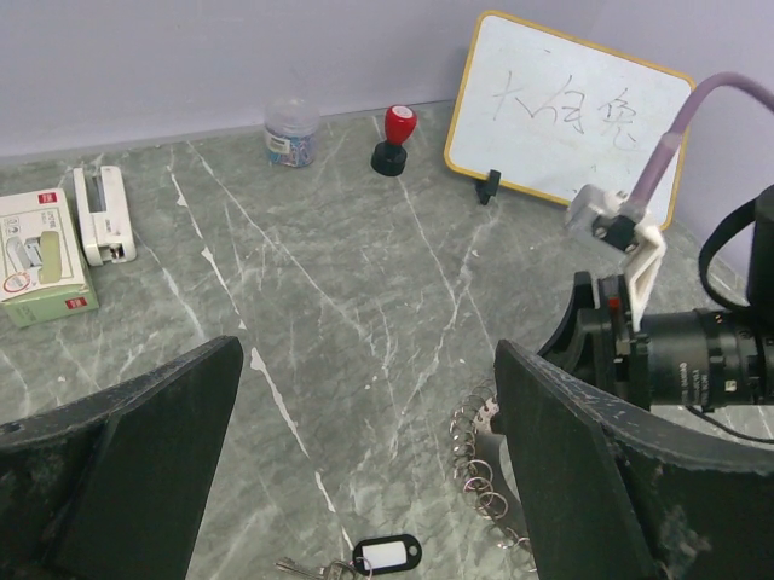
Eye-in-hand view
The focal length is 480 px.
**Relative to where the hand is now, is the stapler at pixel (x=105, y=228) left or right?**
left

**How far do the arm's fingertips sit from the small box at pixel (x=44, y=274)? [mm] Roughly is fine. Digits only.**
319

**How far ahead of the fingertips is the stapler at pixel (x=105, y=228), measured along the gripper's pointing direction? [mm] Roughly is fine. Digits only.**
208

